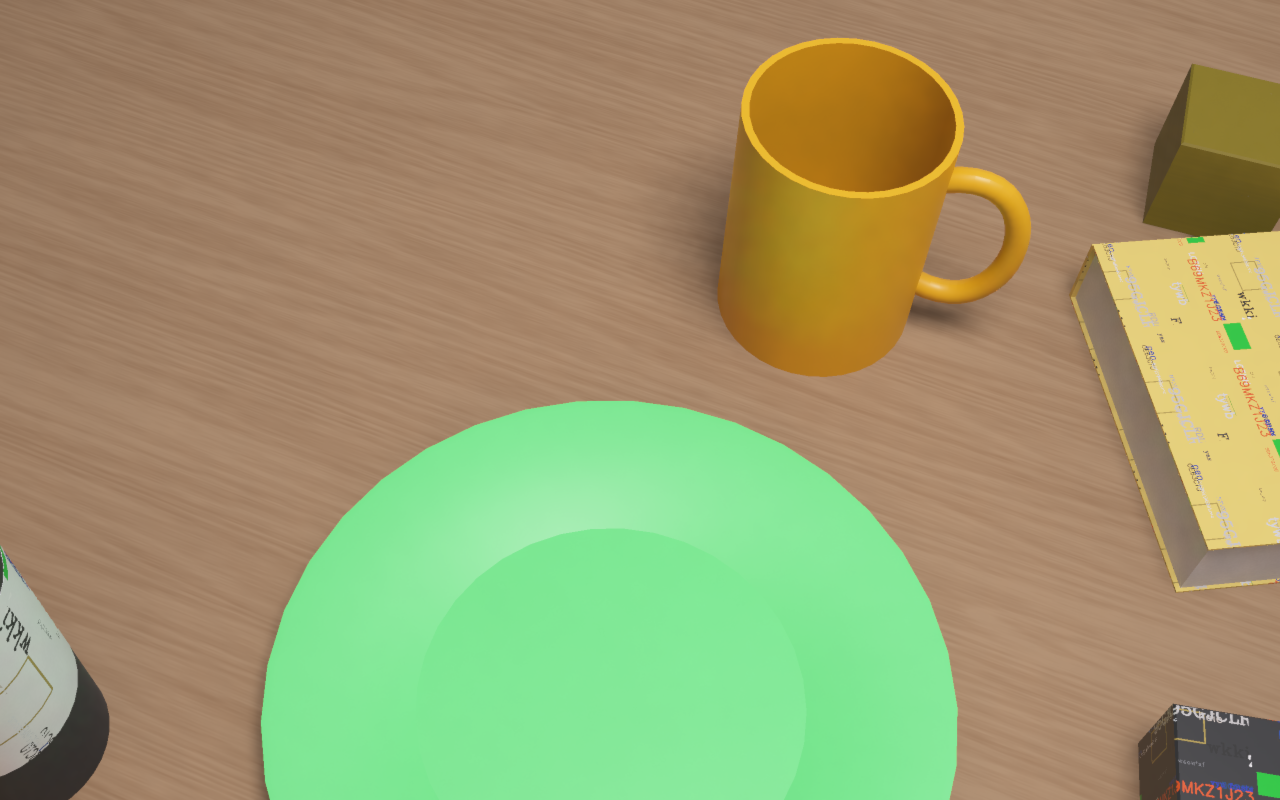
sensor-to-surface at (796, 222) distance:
54 cm
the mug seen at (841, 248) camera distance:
54 cm
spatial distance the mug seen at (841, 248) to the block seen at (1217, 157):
20 cm
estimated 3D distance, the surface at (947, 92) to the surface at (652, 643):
23 cm
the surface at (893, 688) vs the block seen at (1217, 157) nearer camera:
the surface at (893, 688)
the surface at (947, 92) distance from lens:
55 cm
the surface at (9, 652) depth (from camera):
43 cm
